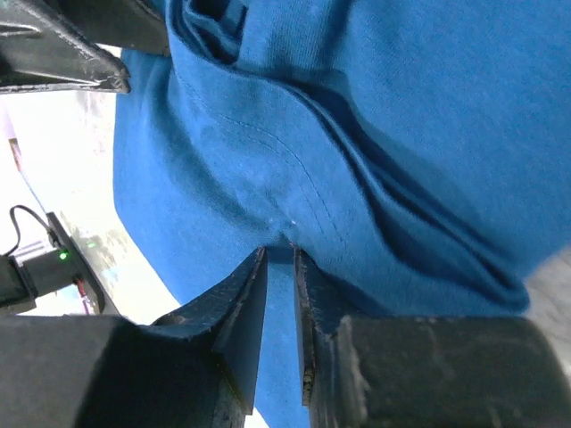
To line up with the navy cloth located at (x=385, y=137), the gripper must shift right.
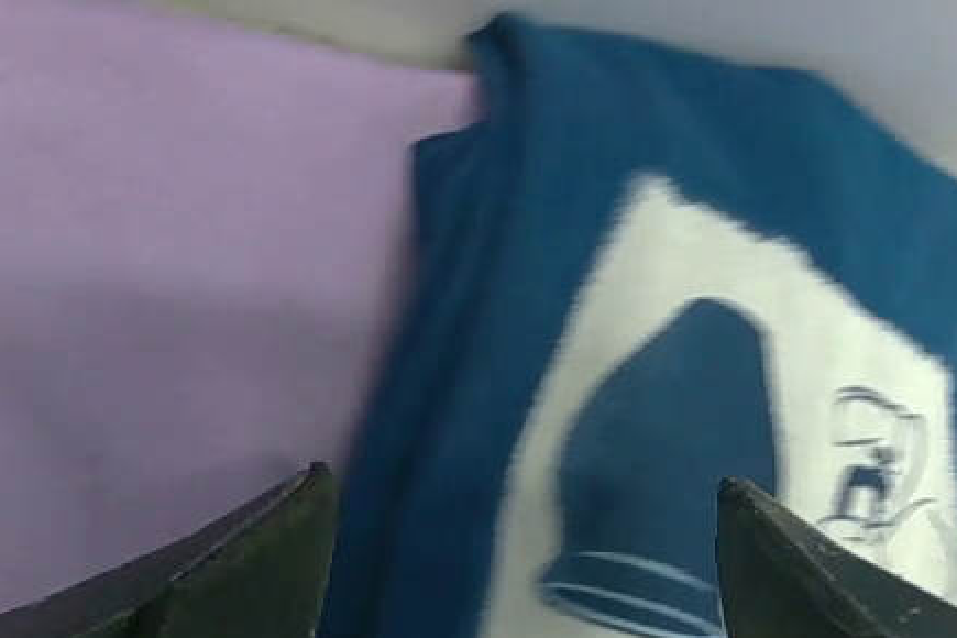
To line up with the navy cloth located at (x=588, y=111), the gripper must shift right.
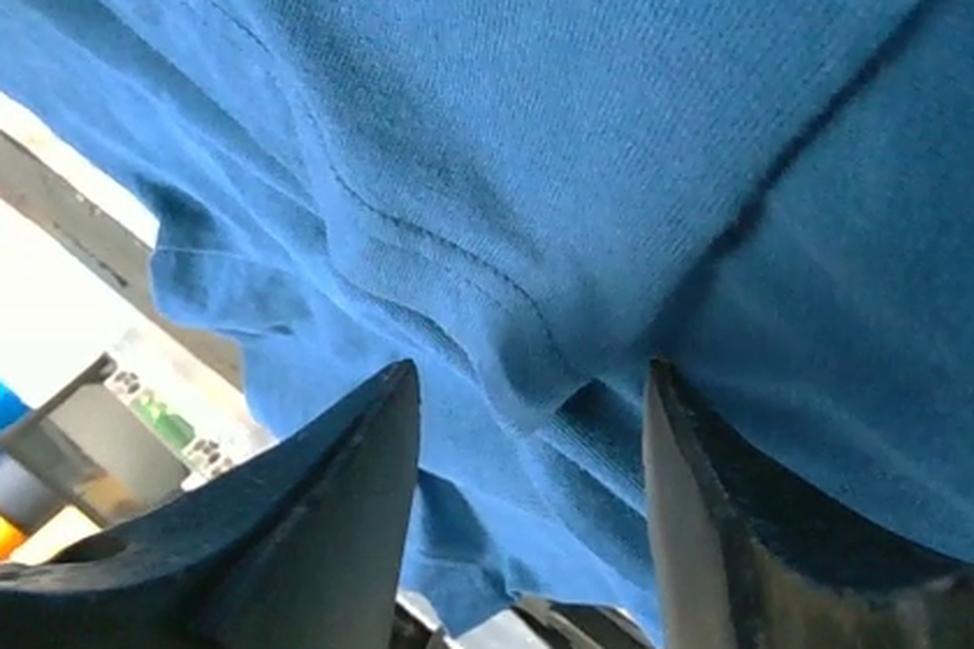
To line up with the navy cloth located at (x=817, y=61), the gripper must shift right.
